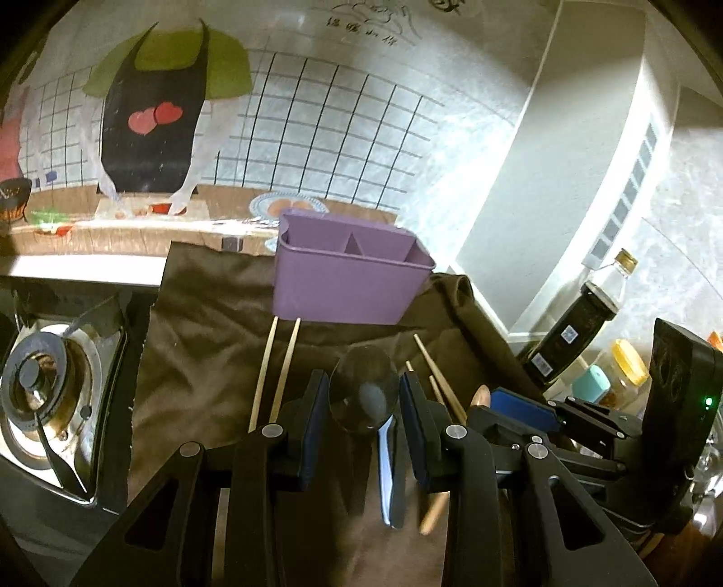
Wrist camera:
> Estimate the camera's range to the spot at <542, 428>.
Approx. 15.0 centimeters
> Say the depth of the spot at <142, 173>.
Approx. 26.3 centimeters
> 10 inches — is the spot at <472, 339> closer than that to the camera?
No
